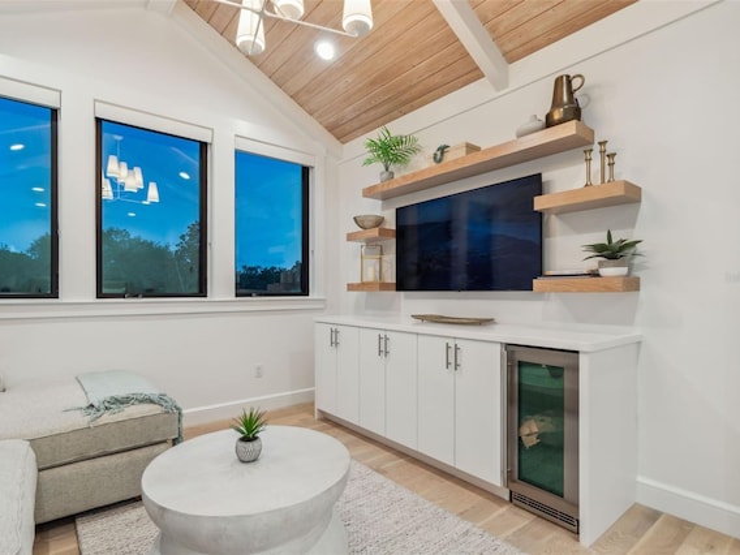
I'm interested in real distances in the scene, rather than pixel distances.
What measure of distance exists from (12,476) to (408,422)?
6.52ft

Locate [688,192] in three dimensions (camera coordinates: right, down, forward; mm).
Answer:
(1586, -426, 2070)

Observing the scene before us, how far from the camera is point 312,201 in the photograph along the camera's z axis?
4.20 meters

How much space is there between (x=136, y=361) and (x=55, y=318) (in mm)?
613

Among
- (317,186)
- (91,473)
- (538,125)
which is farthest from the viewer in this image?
(317,186)

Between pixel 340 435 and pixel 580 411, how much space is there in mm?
1820

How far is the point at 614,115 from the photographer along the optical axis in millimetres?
2316

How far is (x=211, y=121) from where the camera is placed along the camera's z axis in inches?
134

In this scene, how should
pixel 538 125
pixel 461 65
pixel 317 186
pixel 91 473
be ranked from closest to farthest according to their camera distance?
pixel 91 473 < pixel 538 125 < pixel 461 65 < pixel 317 186

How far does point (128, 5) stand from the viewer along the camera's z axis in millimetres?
3049

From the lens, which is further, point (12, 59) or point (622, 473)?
point (12, 59)

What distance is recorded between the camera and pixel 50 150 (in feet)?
9.02

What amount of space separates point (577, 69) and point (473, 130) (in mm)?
761

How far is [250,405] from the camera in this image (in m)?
3.57

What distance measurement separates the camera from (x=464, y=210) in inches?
117

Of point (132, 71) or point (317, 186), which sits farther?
point (317, 186)

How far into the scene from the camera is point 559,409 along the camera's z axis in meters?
1.98

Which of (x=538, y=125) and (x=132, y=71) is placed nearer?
(x=538, y=125)

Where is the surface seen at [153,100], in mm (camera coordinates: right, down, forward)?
(-1727, -1401, 3118)

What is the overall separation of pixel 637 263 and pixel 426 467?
171cm

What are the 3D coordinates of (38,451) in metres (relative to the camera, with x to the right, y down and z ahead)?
(-1.51, 0.79, 1.76)

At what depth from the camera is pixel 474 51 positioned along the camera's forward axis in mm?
2622

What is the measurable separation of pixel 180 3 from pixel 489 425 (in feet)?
12.8
